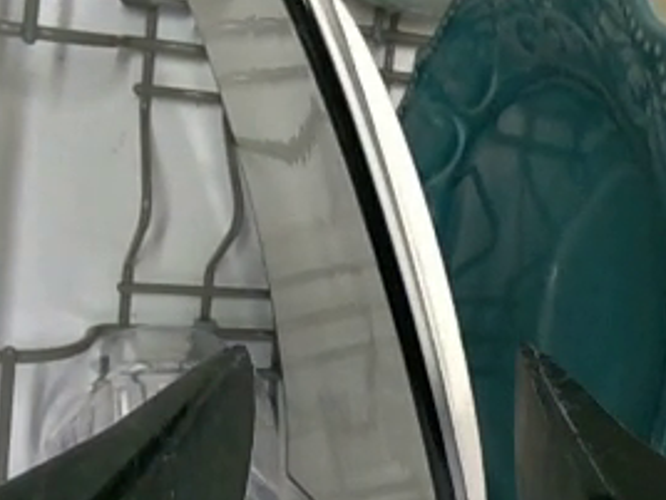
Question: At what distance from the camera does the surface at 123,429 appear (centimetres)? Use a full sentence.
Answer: Measured from the camera, the surface at 123,429 is 10.9 centimetres away.

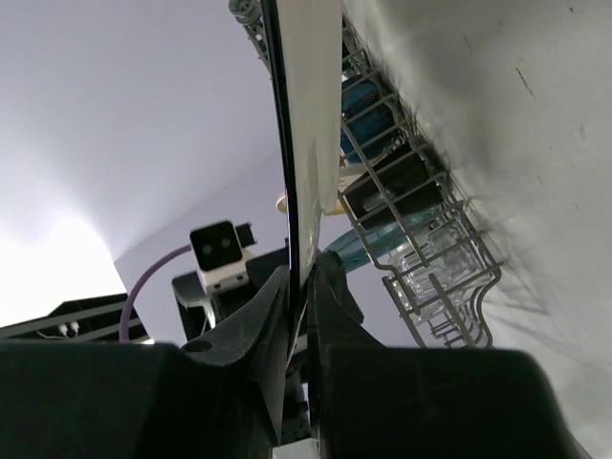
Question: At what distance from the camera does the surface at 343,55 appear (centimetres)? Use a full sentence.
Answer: Measured from the camera, the surface at 343,55 is 36.7 centimetres away.

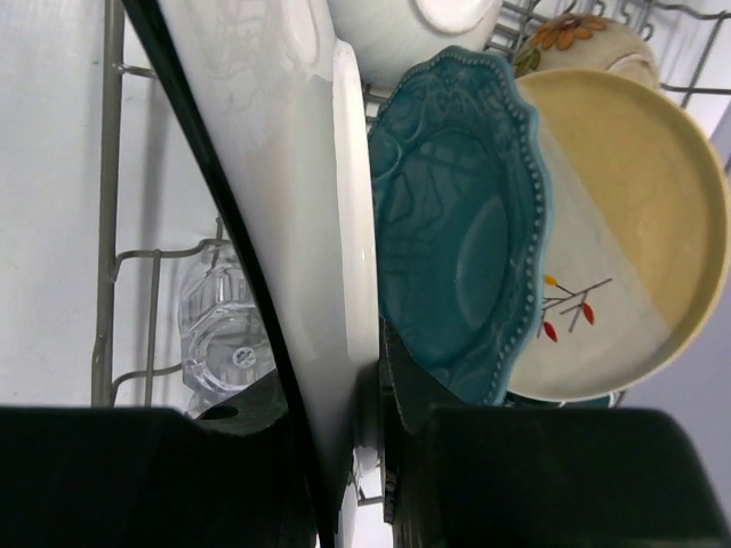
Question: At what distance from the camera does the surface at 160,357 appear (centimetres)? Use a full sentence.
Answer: Measured from the camera, the surface at 160,357 is 33.4 centimetres away.

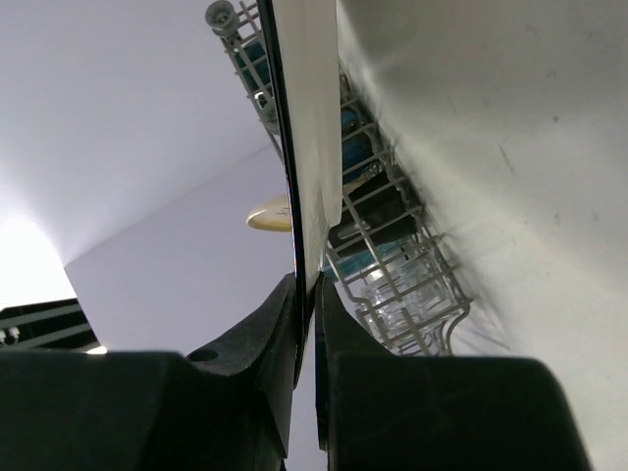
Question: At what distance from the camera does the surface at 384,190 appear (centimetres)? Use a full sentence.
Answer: Measured from the camera, the surface at 384,190 is 33.7 centimetres away.

